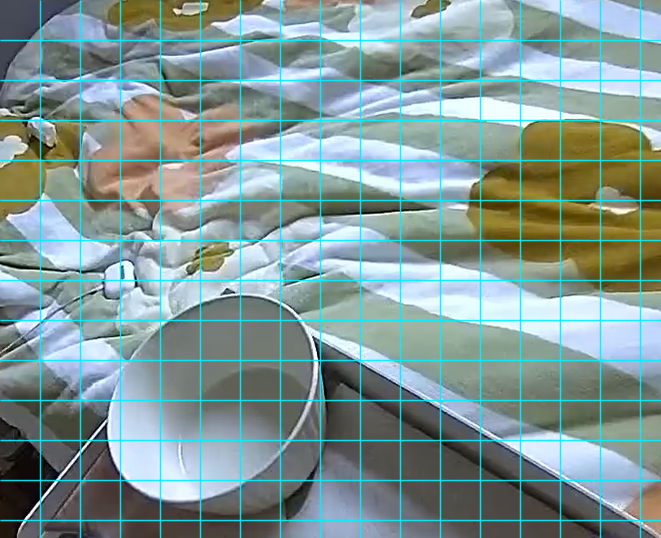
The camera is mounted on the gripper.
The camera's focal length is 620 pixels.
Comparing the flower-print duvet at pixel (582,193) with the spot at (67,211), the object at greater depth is the spot at (67,211).
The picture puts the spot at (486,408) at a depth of 43.7 cm.
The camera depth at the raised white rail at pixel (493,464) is 24.2 cm.
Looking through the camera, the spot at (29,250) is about 74.9 cm away.
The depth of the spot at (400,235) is 58.9 cm.
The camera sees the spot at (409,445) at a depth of 26.6 cm.
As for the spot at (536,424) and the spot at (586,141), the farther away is the spot at (586,141).
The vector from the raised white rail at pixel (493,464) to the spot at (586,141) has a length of 44.7 cm.
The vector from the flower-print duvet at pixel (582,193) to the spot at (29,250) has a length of 66.9 cm.
